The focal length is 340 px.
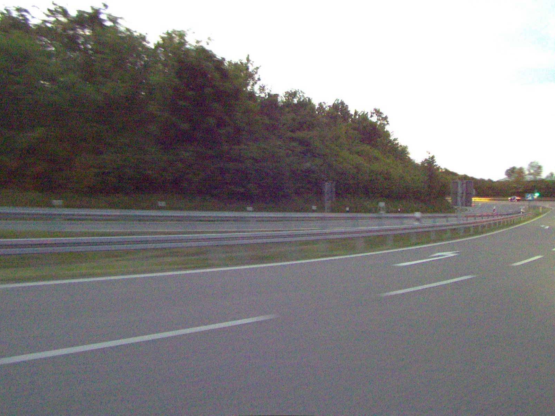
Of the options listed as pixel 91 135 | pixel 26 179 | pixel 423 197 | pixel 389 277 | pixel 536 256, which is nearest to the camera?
pixel 389 277

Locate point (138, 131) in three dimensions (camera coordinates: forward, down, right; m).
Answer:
(22.98, -4.90, -9.31)

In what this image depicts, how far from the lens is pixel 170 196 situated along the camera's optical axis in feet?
77.1

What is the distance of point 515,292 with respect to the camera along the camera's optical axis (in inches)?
254

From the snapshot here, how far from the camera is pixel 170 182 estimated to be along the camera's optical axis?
947 inches

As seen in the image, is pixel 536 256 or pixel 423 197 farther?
pixel 423 197

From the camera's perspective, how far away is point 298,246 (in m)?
12.9

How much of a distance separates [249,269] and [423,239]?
11.9m

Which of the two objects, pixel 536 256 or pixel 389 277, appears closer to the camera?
pixel 389 277

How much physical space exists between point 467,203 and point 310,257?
51.0 feet

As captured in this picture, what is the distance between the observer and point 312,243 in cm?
1335

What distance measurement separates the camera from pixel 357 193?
39032 millimetres

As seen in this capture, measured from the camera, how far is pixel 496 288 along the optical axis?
6.67 meters

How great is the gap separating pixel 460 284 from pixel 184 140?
79.0 feet

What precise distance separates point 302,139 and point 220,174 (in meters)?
12.1

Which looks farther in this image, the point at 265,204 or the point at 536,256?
the point at 265,204

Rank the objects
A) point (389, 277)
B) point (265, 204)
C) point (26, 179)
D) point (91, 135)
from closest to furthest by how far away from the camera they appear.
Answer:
point (389, 277) < point (26, 179) < point (91, 135) < point (265, 204)

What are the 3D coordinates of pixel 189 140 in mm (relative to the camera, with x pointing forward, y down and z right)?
(28525, -5422, -7312)

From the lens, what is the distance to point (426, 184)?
52577 mm

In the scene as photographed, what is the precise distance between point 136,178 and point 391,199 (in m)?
33.4

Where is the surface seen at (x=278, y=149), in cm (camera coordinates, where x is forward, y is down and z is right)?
(3091, -512, 12)

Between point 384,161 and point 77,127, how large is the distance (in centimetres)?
4272

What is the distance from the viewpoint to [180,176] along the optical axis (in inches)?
945
